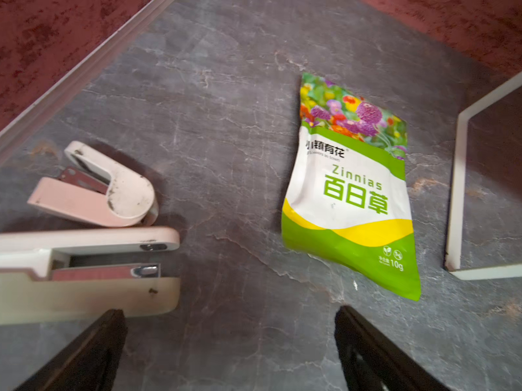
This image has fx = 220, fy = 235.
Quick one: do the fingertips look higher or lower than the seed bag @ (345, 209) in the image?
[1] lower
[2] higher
1
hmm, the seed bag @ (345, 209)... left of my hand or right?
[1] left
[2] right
2
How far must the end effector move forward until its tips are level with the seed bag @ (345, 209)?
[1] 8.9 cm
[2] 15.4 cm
1
